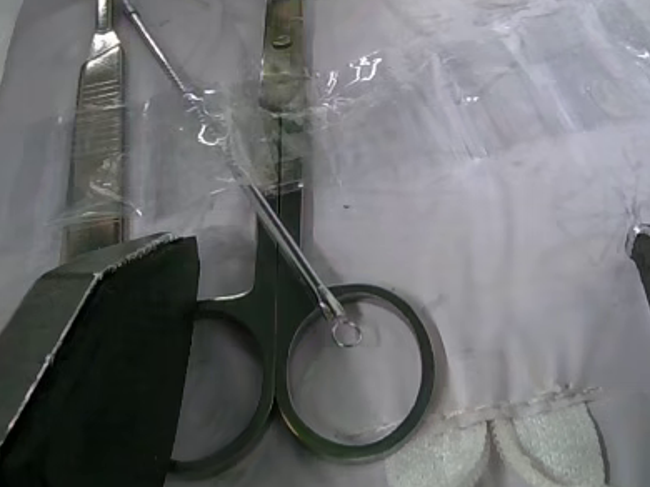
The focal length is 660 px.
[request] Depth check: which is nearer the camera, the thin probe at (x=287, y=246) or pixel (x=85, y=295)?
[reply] Pixel (x=85, y=295).
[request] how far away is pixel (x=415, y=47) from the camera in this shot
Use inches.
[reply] 6 inches.
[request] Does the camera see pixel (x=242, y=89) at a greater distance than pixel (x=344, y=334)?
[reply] Yep.
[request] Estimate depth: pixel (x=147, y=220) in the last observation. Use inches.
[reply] 5 inches.
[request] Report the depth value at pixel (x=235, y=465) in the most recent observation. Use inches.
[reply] 4 inches.
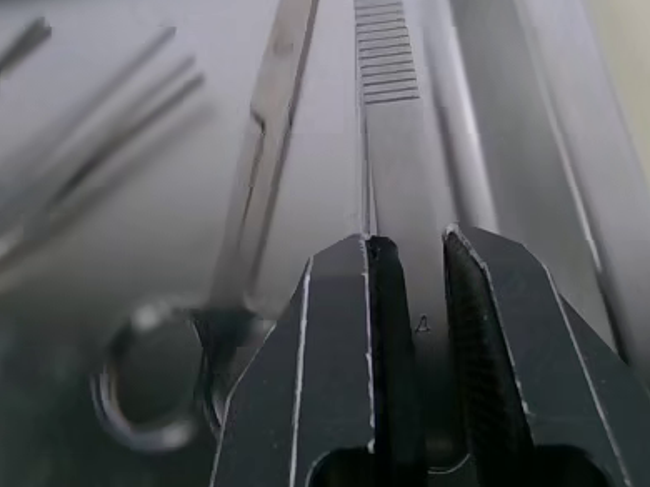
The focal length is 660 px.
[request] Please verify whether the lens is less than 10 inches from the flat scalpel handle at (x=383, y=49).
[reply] Yep.
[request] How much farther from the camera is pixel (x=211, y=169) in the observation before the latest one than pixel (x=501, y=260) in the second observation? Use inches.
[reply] 2 inches.
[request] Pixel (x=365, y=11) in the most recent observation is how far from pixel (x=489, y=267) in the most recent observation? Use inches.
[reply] 3 inches.
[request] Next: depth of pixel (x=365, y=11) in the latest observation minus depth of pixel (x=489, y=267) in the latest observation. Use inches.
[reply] 2 inches.
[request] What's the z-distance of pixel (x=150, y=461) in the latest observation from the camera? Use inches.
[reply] 4 inches.
